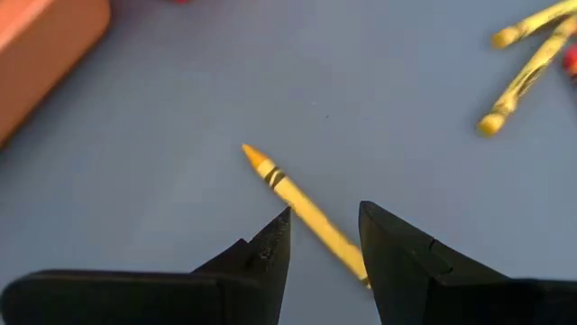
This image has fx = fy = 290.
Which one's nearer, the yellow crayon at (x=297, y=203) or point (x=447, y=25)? the yellow crayon at (x=297, y=203)
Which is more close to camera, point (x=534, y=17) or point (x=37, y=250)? point (x=37, y=250)
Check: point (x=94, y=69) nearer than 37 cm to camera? yes
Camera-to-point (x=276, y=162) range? 14.1 cm
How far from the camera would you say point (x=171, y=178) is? 13.8 cm
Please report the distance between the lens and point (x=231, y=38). 15.7 cm
